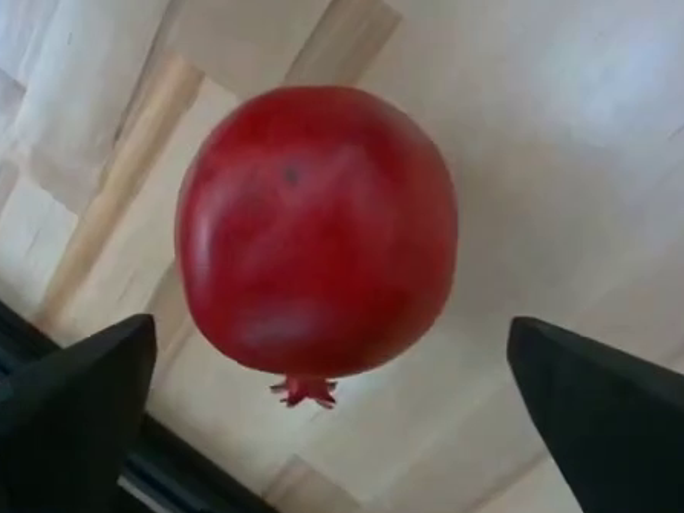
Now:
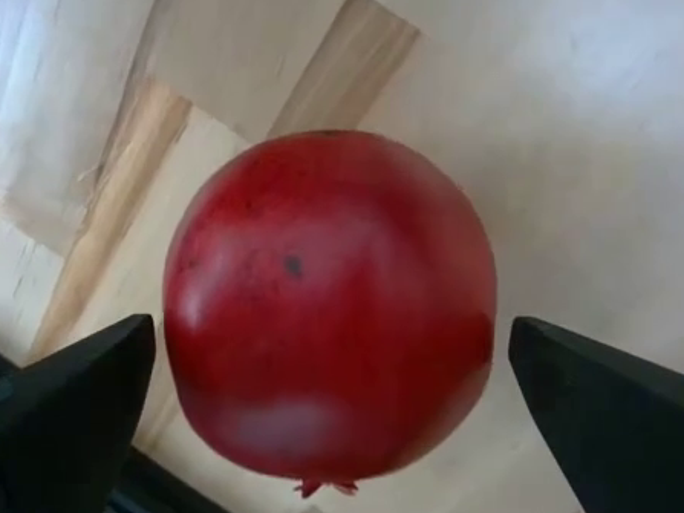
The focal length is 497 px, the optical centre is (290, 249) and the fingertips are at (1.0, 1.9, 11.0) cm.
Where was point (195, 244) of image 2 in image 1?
[209, 164]
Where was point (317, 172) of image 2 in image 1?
[311, 111]
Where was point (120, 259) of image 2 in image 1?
[130, 217]
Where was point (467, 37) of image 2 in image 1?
[441, 22]
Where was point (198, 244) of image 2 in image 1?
[212, 164]
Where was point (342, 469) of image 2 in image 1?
[321, 366]
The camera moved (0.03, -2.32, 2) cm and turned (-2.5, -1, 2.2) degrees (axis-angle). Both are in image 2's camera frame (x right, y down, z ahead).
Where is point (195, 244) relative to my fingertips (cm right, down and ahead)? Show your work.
Match in image 1: (209, 164)
Lens distortion: small
With the camera's turn undone = (209, 164) rotated by (2.5, 1, -2.2) degrees = (214, 145)
Parallax in y = 145 - 244 = -99 px
Pixels from centre = 145 - 249 = -104 px
Depth = (focal length × move down - pixels from centre × move ahead) / parallax = (497 × (-2.32) - (-104) × 2) / (-99) = (-1153.04 - (-208)) / (-99) = -945.04 / (-99) = 9.5 cm
Right of the camera = (x - centre x) × depth / focal length = (195 - 290) × 9.5 / 497 = -1.8 cm
Down from the camera = (y - centre y) × depth / focal length = (244 - 249) × 9.5 / 497 = -0.1 cm
From the fingertips = (right, down, depth) - fingertips = (-1.8, -0.1, 9.5) - (1.0, 1.9, 11.0) = (-2.8, -2.0, -1.5) cm
Between the fingers? no
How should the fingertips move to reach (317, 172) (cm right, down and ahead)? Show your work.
Match in image 1: (311, 111)
Lens distortion: small
With the camera's turn undone = (311, 111) rotated by (2.5, 1, -2.2) degrees = (314, 86)
Parallax in y = 86 - 172 = -86 px
Pixels from centre = 86 - 249 = -163 px
Depth = (focal length × move down - pixels from centre × move ahead) / parallax = (497 × (-2.32) - (-163) × 2) / (-86) = (-1153.04 - (-326)) / (-86) = -827.04 / (-86) = 9.6 cm
Right of the camera = (x - centre x) × depth / focal length = (317 - 290) × 9.6 / 497 = 0.5 cm
Down from the camera = (y - centre y) × depth / focal length = (172 - 249) × 9.6 / 497 = -1.5 cm
From the fingertips = (right, down, depth) - fingertips = (0.5, -1.5, 9.6) - (1.0, 1.9, 11.0) = (-0.5, -3.4, -1.4) cm
Between the fingers? no
